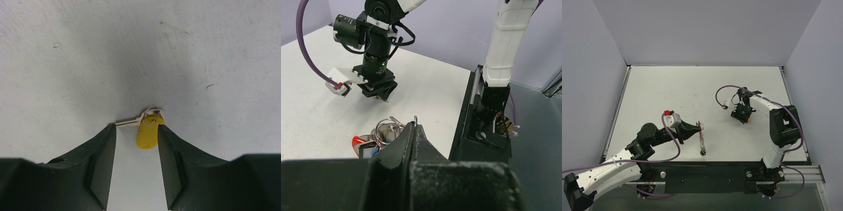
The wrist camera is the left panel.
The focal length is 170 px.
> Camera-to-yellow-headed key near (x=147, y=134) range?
~16 cm.
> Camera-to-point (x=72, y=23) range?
~10 cm.
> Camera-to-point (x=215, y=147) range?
~20 cm.
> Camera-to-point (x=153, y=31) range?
~11 cm.
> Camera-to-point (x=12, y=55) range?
~11 cm.
